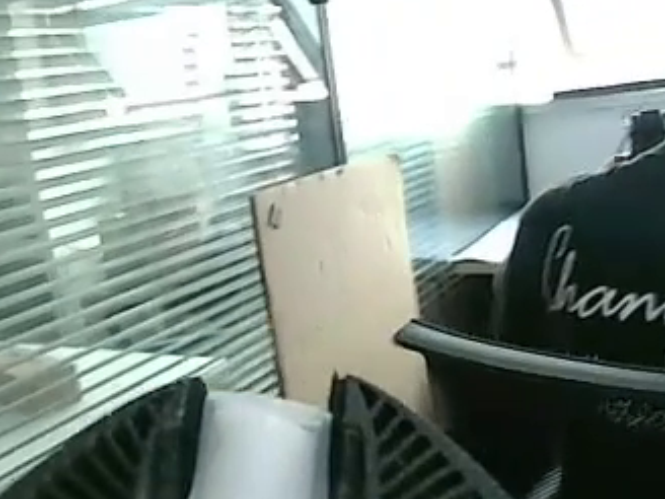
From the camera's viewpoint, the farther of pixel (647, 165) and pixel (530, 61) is pixel (530, 61).
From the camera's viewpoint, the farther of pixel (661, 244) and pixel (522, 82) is pixel (522, 82).
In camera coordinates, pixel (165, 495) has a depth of 5 in.
